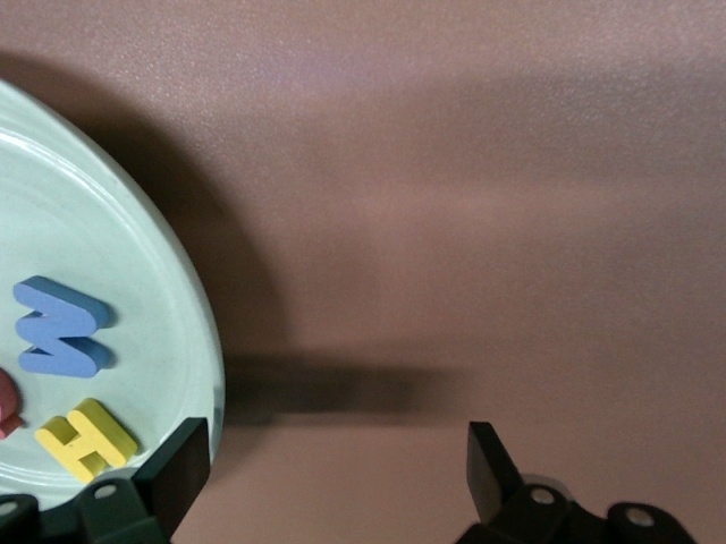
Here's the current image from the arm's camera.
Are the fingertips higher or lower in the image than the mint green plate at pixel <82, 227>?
lower
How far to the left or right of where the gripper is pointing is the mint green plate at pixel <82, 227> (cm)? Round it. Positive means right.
-9
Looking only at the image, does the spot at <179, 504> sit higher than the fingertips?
no
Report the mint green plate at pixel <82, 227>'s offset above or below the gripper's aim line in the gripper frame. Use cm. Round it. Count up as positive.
8
